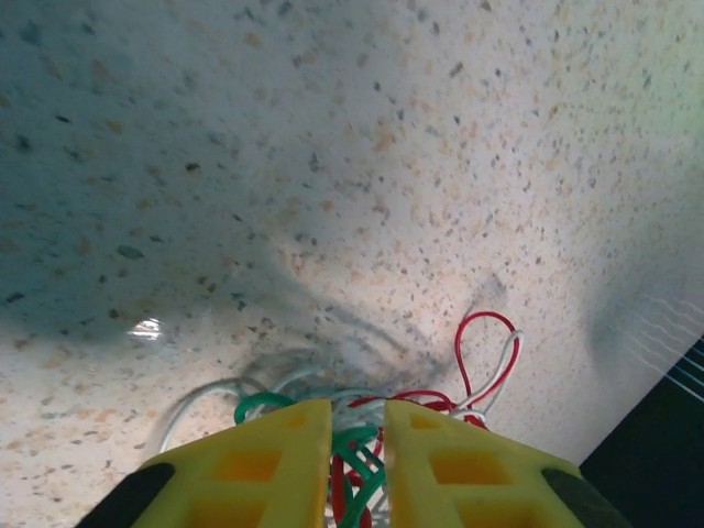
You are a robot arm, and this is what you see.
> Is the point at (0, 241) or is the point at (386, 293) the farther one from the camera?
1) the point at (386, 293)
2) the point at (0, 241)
1)
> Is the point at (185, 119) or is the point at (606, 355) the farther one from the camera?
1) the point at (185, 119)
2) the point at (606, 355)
2)
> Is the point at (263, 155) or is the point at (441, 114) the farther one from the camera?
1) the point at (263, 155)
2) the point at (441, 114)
2)
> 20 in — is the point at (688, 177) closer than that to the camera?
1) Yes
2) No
1)
